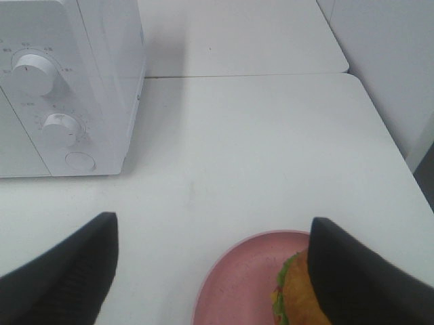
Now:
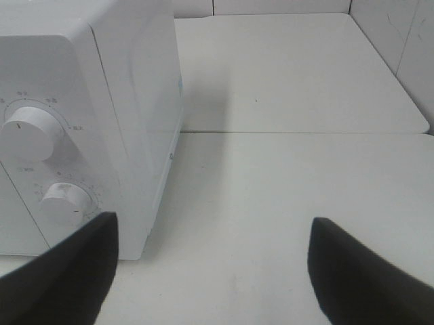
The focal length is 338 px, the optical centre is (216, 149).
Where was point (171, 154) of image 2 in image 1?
[138, 96]
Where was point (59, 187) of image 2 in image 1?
[55, 117]
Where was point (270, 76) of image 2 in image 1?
[222, 26]
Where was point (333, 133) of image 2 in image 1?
[272, 75]
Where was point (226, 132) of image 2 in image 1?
[184, 76]
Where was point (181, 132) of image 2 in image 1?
[145, 78]
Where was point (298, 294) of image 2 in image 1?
[237, 190]
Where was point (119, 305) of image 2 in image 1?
[107, 207]
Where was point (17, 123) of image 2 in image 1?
[25, 66]
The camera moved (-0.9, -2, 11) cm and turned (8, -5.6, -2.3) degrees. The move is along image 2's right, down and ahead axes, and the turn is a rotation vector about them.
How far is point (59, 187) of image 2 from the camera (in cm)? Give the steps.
Match in image 1: (55, 117)
Lens distortion: small
Without the rotation = (55, 117) rotated by (-8, 5.6, 2.3) degrees = (95, 159)
Shift in x = 95 - 59 = 36 px
Pixels from centre = 95 - 216 = -121 px
Depth = (focal length * move right - pixels from centre * move ahead) / shift = (338 * (-0.9) - (-121) * 11) / 36 = (-304.2 - (-1331)) / 36 = 1026.8 / 36 = 28.5 cm
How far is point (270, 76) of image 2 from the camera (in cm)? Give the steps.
Match in image 1: (222, 26)
Lens distortion: small
Without the rotation = (222, 26) rotated by (-8, 5.6, 2.3) degrees = (258, 78)
Shift in x = 258 - 270 = -12 px
Pixels from centre = 258 - 216 = 42 px
Depth = (focal length * move right - pixels from centre * move ahead) / shift = (338 * (-0.9) - 42 * 11) / (-12) = (-304.2 - 462) / (-12) = -766.2 / (-12) = 63.9 cm
